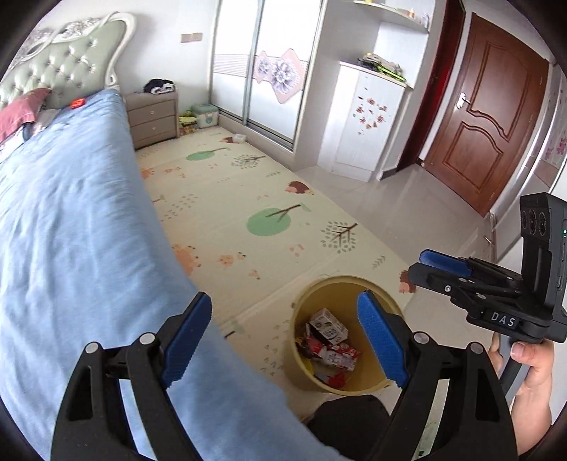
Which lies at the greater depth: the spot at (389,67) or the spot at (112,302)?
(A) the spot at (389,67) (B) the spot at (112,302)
A
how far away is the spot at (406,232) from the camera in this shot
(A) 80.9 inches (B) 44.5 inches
B
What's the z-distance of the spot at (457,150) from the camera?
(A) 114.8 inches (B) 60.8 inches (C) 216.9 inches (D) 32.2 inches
B
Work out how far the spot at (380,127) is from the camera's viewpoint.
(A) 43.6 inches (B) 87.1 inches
A
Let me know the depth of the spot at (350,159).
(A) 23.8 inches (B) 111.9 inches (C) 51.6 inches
C
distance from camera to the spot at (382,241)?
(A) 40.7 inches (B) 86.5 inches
A
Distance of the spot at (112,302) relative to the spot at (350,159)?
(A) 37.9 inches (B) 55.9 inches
B
